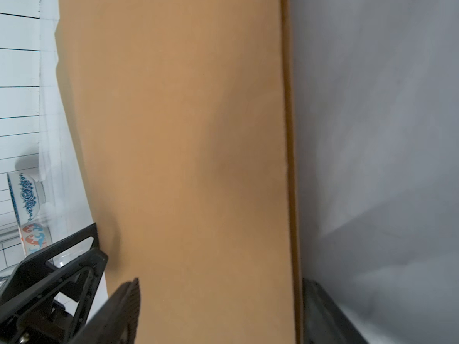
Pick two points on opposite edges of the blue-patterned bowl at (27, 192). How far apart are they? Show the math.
True span: about 10.4 cm
Opposite edges: (22, 172), (33, 219)
Apparent span = sqrt((33 - 22)^2 + (219 - 172)^2) = 48 px
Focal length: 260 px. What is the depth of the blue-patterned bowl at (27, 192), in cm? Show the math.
Distance from the camera = focal length * true span / apparent span = 260 * 10.4 / 48 = 56.3 cm
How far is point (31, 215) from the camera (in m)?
0.596
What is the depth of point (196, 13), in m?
0.106
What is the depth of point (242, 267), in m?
0.119
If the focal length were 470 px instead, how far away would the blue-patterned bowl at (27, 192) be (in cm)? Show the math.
Distance from the camera = focal length * true span / apparent span = 470 * 10.4 / 48 = 101.8 cm
